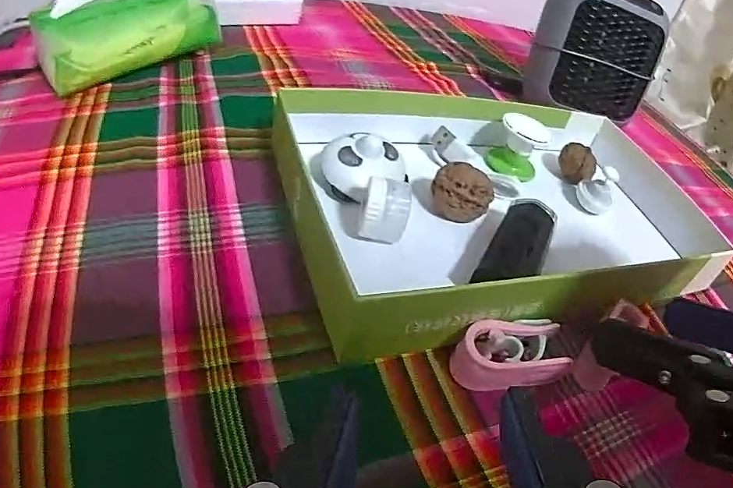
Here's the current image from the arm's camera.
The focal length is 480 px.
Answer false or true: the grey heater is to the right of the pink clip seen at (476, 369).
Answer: True
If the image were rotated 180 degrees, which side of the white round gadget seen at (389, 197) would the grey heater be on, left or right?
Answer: Left
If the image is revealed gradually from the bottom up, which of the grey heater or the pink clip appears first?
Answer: The pink clip
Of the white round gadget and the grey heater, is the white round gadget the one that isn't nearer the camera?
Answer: No
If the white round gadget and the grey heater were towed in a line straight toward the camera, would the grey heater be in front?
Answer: No
